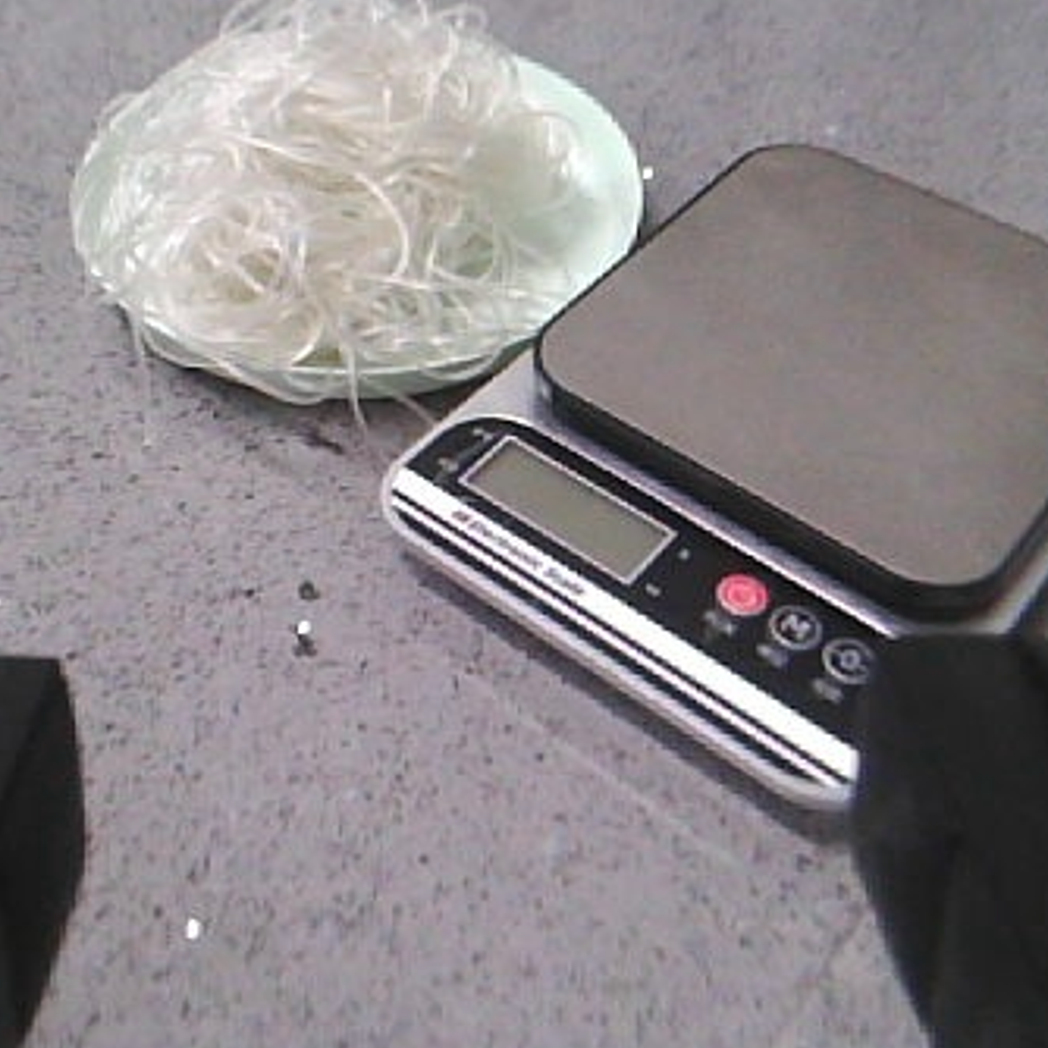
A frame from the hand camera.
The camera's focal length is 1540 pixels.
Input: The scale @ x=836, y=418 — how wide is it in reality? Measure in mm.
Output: 141 mm
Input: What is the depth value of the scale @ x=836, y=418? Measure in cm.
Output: 40.8 cm
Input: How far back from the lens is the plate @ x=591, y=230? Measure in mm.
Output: 499 mm
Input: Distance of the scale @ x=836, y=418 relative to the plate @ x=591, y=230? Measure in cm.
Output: 12.0 cm
